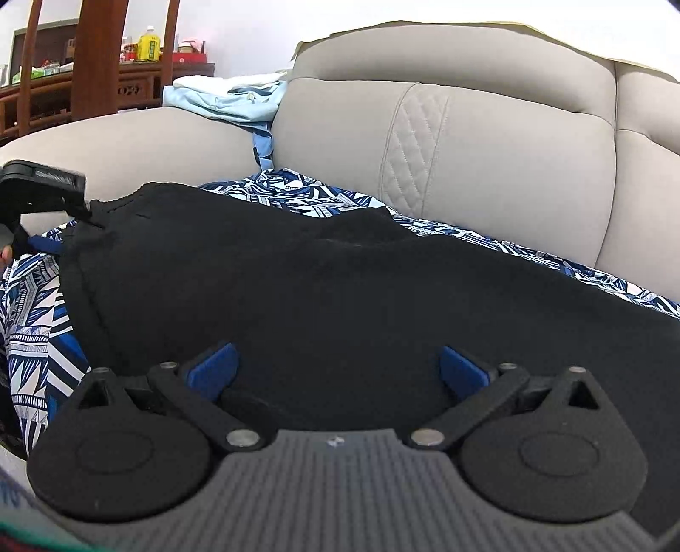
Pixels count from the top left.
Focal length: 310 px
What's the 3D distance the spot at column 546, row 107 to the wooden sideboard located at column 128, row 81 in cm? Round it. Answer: Approximately 133 cm.
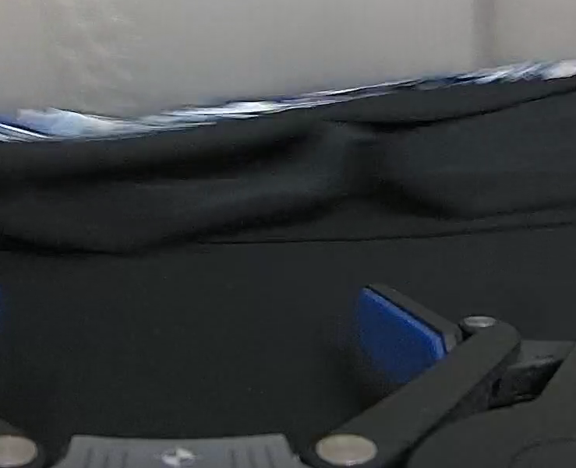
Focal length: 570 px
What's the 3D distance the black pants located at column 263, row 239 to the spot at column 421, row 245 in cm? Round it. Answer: Approximately 7 cm.
